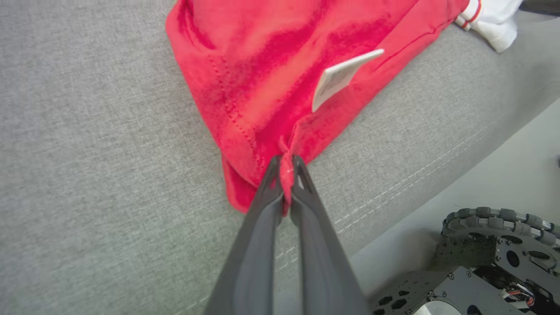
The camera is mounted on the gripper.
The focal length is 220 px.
Q1. I'm checking: the spot at column 347, row 151 further than 6 cm from the camera?
A1. Yes

Q2. What's the depth to the spot at column 142, row 24?
A2. 12.6 cm or so.

Q3. between the spot at column 179, row 168 and the spot at column 345, row 142 which is further from camera
A3. The spot at column 345, row 142 is farther.

